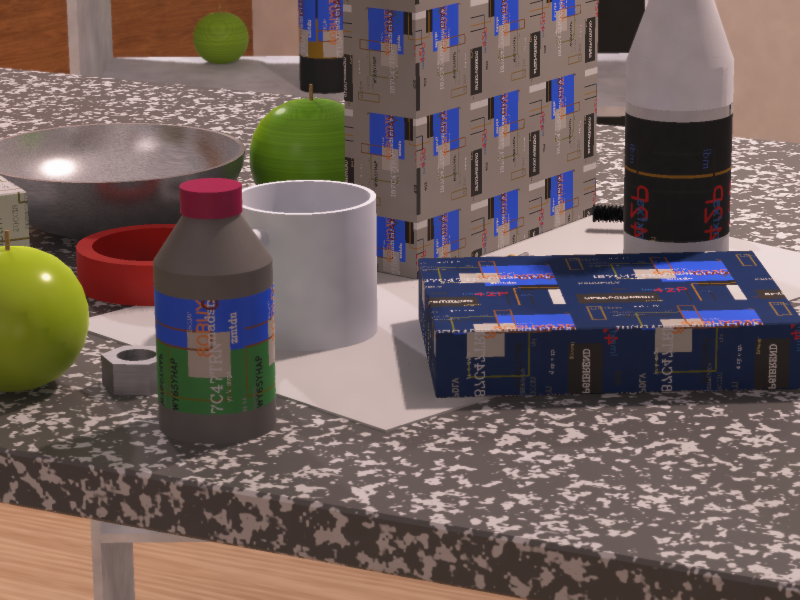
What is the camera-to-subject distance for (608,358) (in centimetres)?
128.7

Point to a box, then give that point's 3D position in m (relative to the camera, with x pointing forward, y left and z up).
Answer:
[606,324], at (1.287, -0.104, -0.012)

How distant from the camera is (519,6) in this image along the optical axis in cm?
153.9

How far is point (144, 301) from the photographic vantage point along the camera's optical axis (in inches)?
57.17

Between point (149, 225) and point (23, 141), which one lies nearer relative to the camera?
point (149, 225)

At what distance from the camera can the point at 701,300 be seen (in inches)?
52.24

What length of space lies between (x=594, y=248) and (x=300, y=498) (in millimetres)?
458

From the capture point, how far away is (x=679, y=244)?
1.422m

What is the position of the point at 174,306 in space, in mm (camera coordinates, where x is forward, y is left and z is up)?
(1214, 108, -3)

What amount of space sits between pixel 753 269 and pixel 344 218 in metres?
0.225

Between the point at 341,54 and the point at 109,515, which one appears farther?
the point at 341,54

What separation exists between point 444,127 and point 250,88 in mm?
1413

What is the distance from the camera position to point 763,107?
475.7cm

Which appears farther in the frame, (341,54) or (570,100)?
(341,54)

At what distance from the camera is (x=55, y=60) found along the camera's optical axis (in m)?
5.362

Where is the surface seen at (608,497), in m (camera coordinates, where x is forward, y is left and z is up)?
(1.153, -0.095, -0.090)

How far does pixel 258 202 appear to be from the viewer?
141.0 cm

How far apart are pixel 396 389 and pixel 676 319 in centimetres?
14.7

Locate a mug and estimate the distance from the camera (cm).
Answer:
[318,260], 135.4 cm
